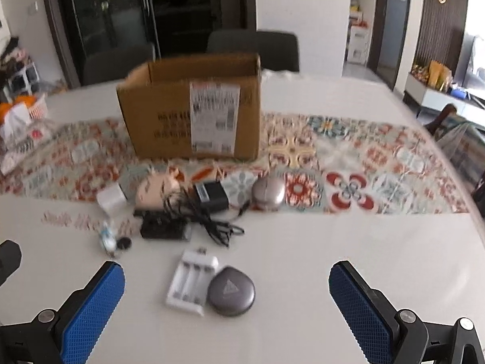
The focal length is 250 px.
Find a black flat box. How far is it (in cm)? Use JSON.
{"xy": [163, 229], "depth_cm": 32.5}
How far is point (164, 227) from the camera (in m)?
0.324
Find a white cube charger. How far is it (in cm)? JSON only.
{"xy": [112, 200], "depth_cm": 35.7}
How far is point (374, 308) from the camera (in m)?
0.069
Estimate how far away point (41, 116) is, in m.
0.667
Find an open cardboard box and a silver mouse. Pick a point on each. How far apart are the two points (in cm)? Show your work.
Open cardboard box: pixel (195, 113), depth: about 37.6 cm
Silver mouse: pixel (268, 192), depth: about 35.2 cm
Difference in the image plane: about 16.6 cm
Depth difference = 37.6 - 35.2 = 2.4 cm
Total distance = sqrt(difference in the image plane^2 + depth difference^2) = sqrt(16.6^2 + 2.4^2) = 16.8 cm
